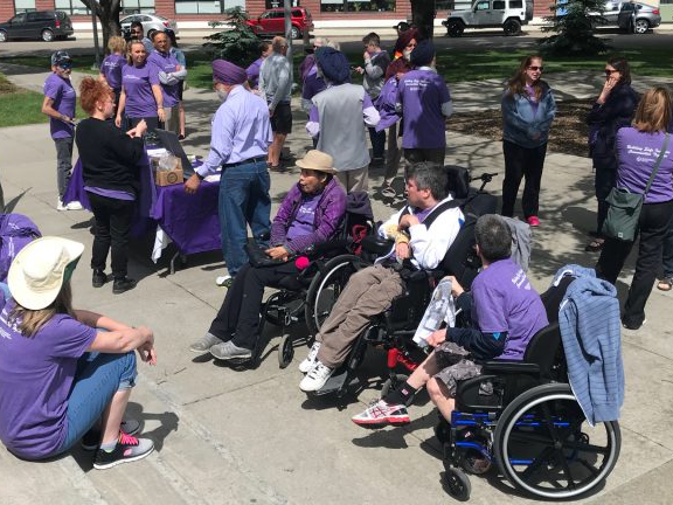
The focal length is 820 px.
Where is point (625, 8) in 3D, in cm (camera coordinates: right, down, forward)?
(1296, -1092, 3685)

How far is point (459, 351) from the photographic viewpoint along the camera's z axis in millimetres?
4510

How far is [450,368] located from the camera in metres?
4.45

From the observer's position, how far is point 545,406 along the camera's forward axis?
4.15m

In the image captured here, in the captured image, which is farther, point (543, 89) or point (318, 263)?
point (543, 89)

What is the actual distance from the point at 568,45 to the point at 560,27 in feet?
2.70

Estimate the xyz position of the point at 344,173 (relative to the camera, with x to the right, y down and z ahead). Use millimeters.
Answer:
(75, -785, 8143)

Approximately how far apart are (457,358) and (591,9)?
78.5ft

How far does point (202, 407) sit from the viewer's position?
5289mm

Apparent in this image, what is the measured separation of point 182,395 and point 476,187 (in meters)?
6.03

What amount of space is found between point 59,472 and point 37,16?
4086 centimetres

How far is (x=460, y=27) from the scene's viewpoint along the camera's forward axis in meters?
39.6

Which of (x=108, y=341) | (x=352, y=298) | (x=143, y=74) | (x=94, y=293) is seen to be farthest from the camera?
(x=143, y=74)

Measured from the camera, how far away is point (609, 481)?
448 cm

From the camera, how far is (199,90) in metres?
19.8

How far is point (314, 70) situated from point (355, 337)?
661cm

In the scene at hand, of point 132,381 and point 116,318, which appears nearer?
point 132,381

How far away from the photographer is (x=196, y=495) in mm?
4240

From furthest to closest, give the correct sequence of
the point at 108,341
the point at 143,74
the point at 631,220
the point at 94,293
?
the point at 143,74 > the point at 94,293 > the point at 631,220 > the point at 108,341

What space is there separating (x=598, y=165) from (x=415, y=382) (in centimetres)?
436

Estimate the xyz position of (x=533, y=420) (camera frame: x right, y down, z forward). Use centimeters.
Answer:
(102, 87, 425)

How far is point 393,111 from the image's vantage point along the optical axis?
989 cm
